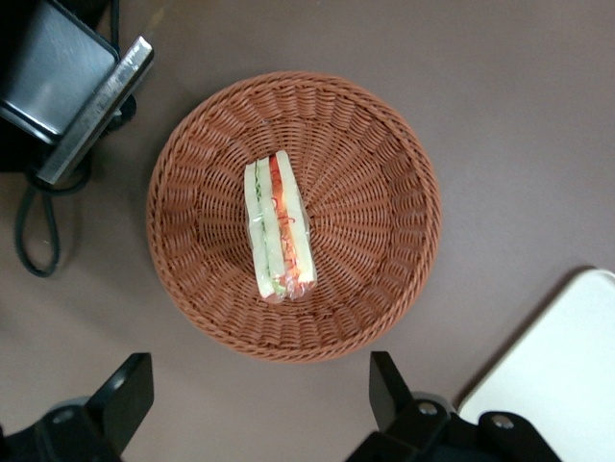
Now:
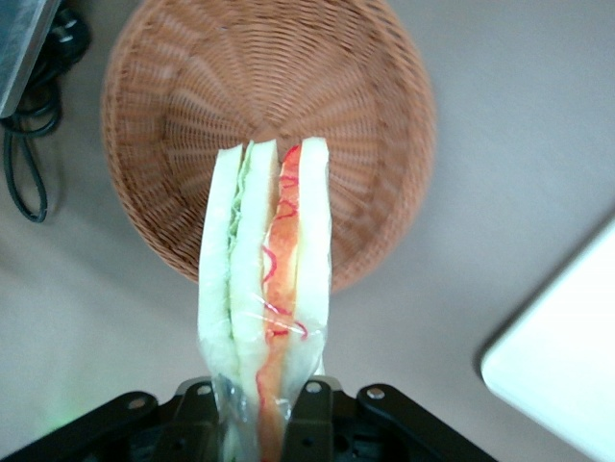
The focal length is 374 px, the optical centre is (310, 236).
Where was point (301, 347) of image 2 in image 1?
moved
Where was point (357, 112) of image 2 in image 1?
[373, 201]
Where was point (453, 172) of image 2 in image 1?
[442, 253]
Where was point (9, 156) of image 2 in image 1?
[24, 210]
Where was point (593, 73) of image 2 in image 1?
[541, 189]
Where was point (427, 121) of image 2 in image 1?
[435, 218]
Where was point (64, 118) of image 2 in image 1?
[91, 179]
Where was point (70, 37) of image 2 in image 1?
[120, 112]
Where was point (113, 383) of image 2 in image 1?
hidden
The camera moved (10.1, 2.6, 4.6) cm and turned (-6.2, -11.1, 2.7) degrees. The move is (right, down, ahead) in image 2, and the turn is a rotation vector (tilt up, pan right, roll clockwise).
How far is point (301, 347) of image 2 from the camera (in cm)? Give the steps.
Same point in image 1: it moved, so can't triangulate
Depth ≈ 12.9 cm
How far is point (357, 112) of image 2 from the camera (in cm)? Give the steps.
Same point in image 1: (373, 201)
Lens distortion: small
Corrected for the turn = (373, 201) rotated by (6.2, 11.1, -2.7) degrees = (450, 151)
Disparity in x = 450 - 357 = 93 px
Pixels from centre = 450 - 310 = 140 px
Depth = (focal length * move right - pixels from centre * move ahead) / disparity = (374 * 10.1 - 140 * 4.6) / 93 = (3777.4 - 644) / 93 = 3133.4 / 93 = 33.7 cm
